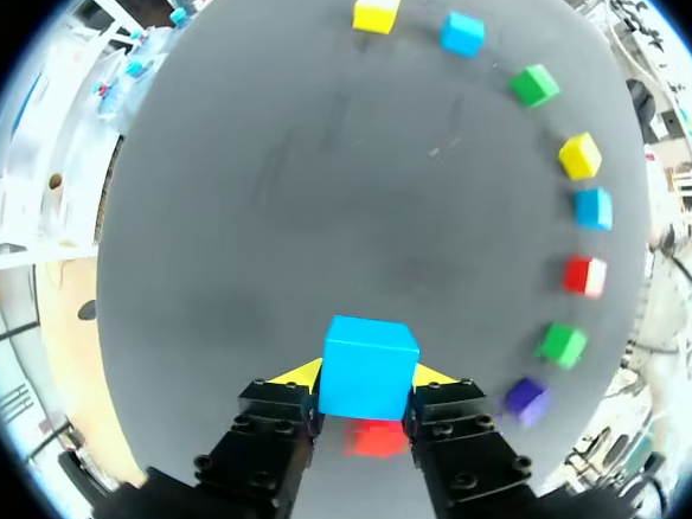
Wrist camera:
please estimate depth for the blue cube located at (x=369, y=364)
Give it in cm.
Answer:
8.1cm
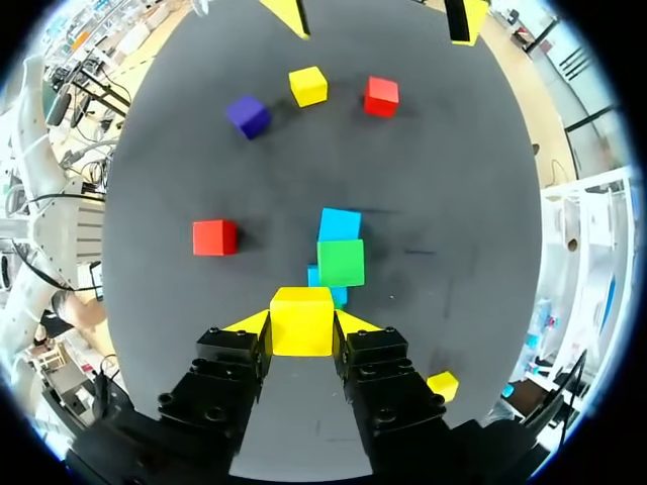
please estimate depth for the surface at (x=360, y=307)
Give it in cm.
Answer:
19.1cm
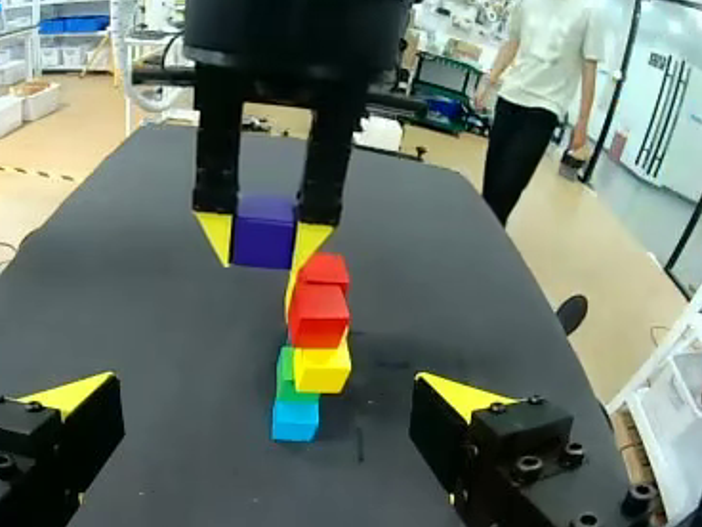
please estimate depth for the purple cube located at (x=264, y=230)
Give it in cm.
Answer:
20.2cm
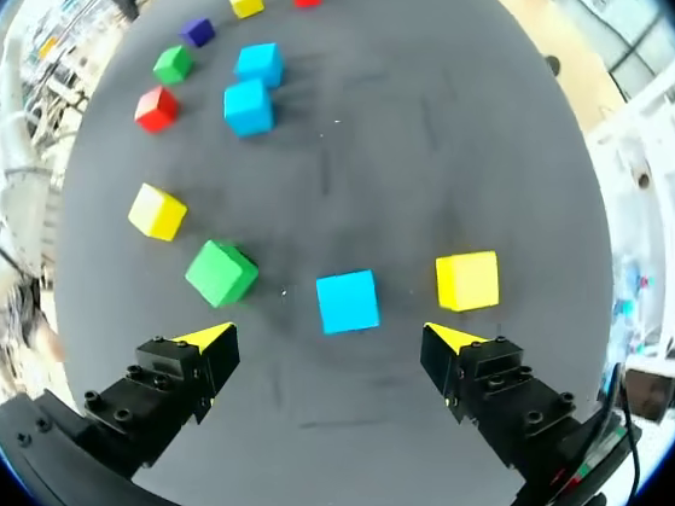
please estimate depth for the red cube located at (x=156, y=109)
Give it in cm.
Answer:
15.3cm
